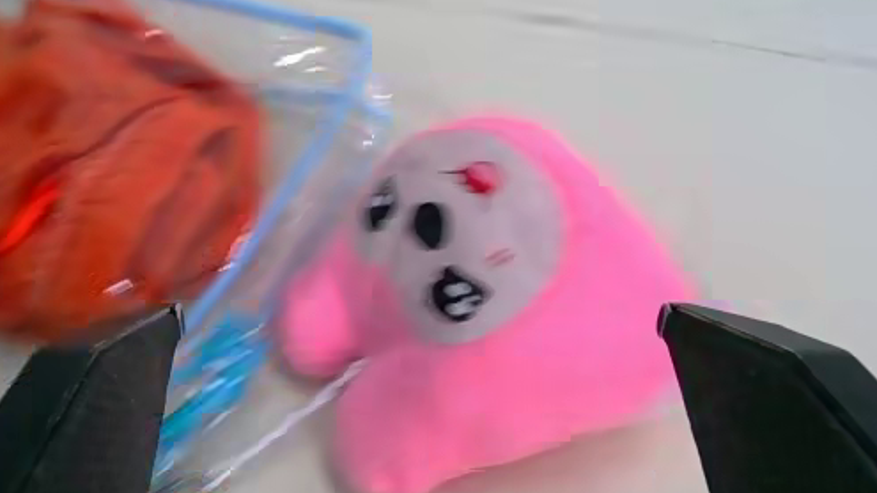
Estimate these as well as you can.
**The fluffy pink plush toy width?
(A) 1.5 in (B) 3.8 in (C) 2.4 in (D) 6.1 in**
B

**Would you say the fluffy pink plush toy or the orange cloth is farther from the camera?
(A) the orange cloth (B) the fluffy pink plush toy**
A

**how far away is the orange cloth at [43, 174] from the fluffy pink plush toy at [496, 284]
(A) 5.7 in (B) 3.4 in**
A

